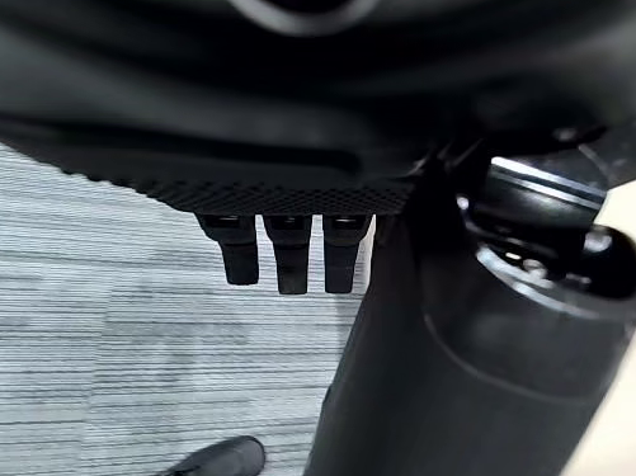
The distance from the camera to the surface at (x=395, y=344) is 7.0 centimetres.
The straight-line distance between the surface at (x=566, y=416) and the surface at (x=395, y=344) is 3.0 centimetres.
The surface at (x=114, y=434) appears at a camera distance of 55.6 centimetres.
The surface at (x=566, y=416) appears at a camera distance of 6.1 centimetres.
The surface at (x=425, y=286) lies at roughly 6.3 centimetres from the camera.
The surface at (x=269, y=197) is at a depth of 7.8 centimetres.
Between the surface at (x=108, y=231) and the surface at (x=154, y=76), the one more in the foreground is the surface at (x=154, y=76).
